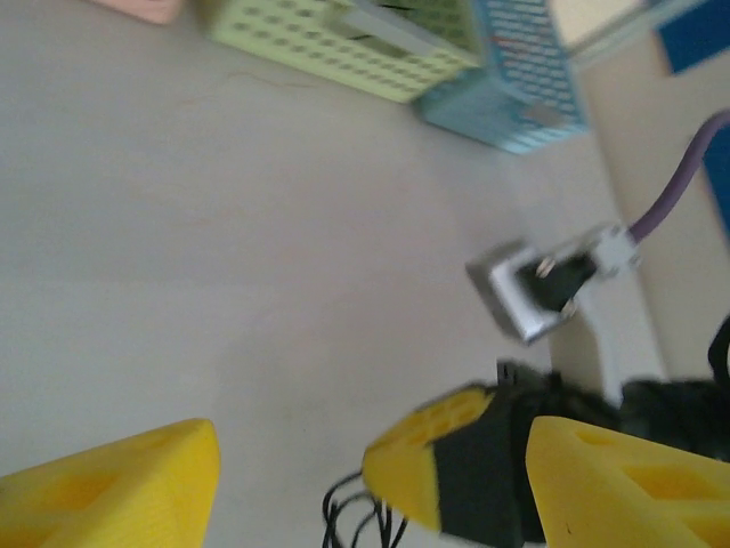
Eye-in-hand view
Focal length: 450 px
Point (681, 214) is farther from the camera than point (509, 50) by 0.155 m.
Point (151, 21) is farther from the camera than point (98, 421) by 0.065 m.
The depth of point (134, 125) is 0.241 m.
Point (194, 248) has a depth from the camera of 0.246 m.
